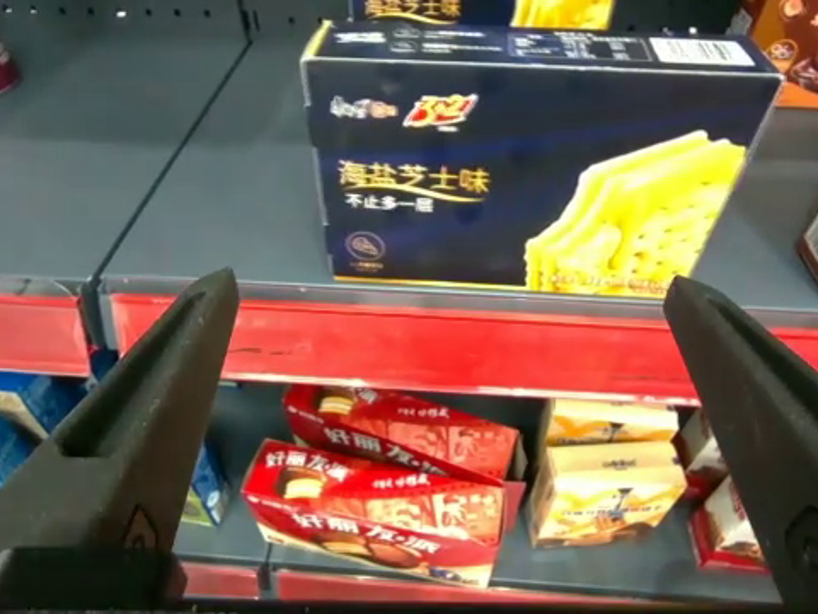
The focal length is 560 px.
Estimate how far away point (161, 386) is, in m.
0.086
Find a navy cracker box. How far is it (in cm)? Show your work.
Position in the image: (534, 150)
Endpoints: (317, 150), (742, 169)
Apparent size = sqrt((742 - 317)**2 + (169 - 150)**2) = 425 px
Actual size ~ 15.3 cm
Depth = focal length * actual size / apparent size = 560 * 15.3 / 425 = 20.2 cm
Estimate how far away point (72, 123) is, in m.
0.350
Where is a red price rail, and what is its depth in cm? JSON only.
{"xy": [348, 333], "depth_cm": 25.0}
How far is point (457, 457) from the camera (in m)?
0.508
